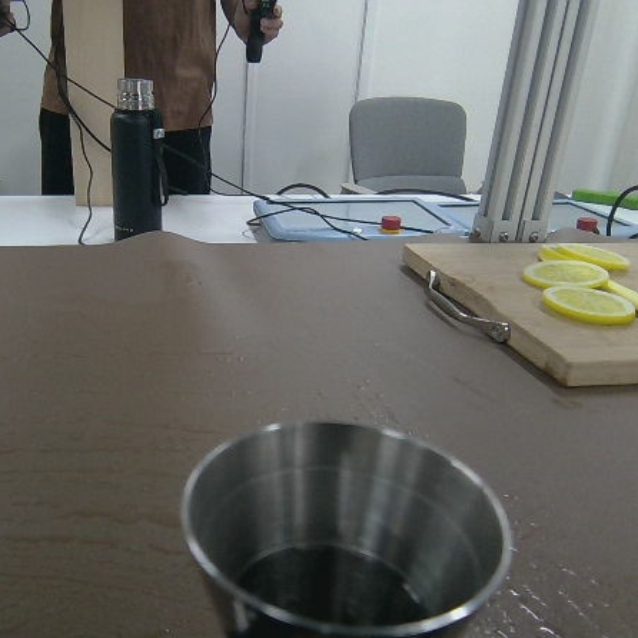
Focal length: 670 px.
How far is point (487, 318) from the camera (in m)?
0.47
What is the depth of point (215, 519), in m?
0.12
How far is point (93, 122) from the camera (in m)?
1.13
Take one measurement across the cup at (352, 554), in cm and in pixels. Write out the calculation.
Real size ≈ 4.8 cm
Edges: (192, 554), (509, 554)
Apparent size = 509 − 192 = 317 px
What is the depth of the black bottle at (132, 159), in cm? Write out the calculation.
Real size ≈ 6.8 cm
Edges: (112, 159), (160, 159)
Apparent size = 160 − 112 = 48 px
Distance from the camera = focal length × real size / apparent size = 670 × 6.8 / 48 = 94.9 cm
